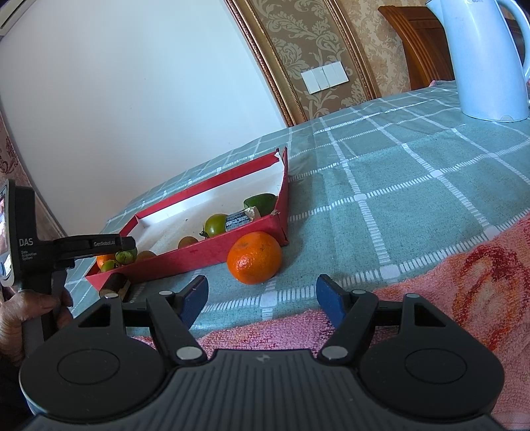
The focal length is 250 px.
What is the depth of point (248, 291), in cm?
19.6
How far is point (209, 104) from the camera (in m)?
0.88
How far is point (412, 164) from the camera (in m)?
0.24
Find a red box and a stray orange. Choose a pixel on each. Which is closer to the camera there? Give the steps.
Red box: at (262, 174), depth ≈ 38.6 cm
Stray orange: at (254, 258), depth ≈ 18.6 cm
Comparison: 18.6 < 38.6
Closer to the camera: stray orange
